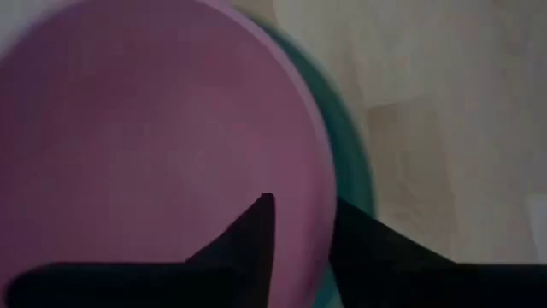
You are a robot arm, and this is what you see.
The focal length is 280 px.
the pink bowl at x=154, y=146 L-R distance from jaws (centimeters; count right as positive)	-7
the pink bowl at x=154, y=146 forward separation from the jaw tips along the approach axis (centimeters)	4
